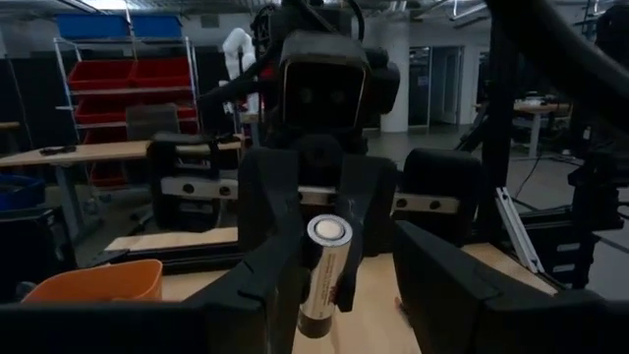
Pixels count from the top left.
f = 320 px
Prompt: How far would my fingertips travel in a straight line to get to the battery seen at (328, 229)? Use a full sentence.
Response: The separation between the fingertips and the battery seen at (328, 229) measures 0.5 in.

